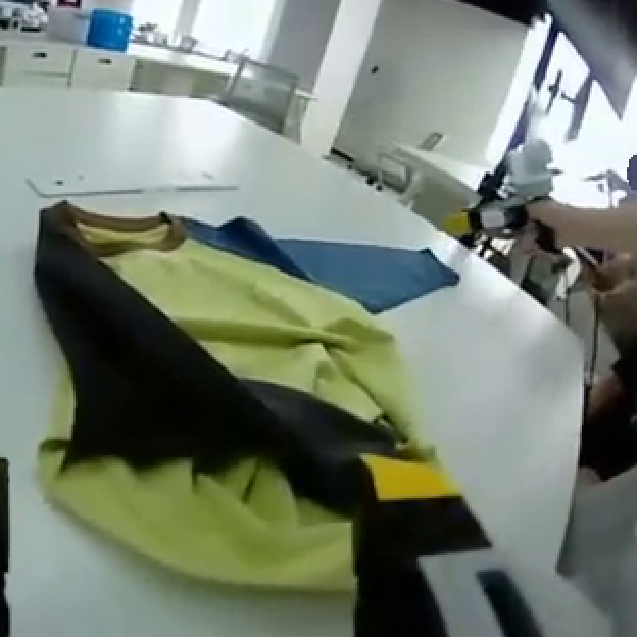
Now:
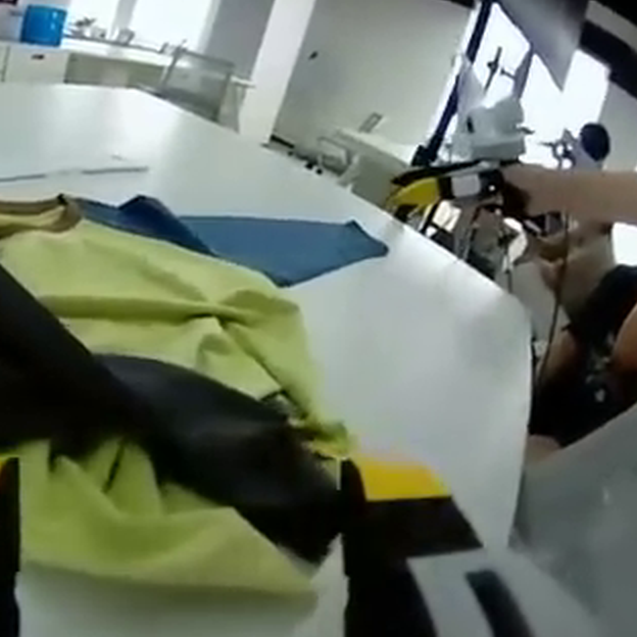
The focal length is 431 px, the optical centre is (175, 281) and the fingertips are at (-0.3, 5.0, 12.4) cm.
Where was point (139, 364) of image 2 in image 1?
[271, 389]
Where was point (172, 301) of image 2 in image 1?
[281, 326]
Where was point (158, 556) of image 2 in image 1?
[292, 565]
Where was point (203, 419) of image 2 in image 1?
[328, 441]
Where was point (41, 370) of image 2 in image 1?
[177, 391]
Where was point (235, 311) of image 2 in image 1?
[337, 337]
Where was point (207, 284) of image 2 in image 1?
[309, 310]
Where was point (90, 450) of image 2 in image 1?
[227, 468]
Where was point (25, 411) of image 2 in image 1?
[167, 431]
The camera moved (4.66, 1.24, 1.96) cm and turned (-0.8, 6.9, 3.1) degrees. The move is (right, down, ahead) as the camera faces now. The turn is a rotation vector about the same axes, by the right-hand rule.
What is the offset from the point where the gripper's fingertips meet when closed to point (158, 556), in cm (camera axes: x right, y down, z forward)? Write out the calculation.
In image 1: (292, 565)
Lens distortion: too large to triangulate
Depth by eye ≈ 13.8 cm
Right of the camera ≈ -0.7 cm
Down from the camera ≈ 10.4 cm
From the fingertips = (right, down, depth) − fingertips = (-0.7, 10.4, 13.8) − (-0.3, 5.0, 12.4) = (-0.4, 5.4, 1.4) cm
Between the fingers? no
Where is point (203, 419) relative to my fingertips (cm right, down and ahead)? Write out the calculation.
In image 1: (328, 441)
Lens distortion: too large to triangulate
Depth by eye ≈ 18.8 cm
Right of the camera ≈ 1.2 cm
Down from the camera ≈ 6.3 cm
From the fingertips = (right, down, depth) − fingertips = (1.2, 6.3, 18.8) − (-0.3, 5.0, 12.4) = (1.5, 1.3, 6.4) cm
Between the fingers? no
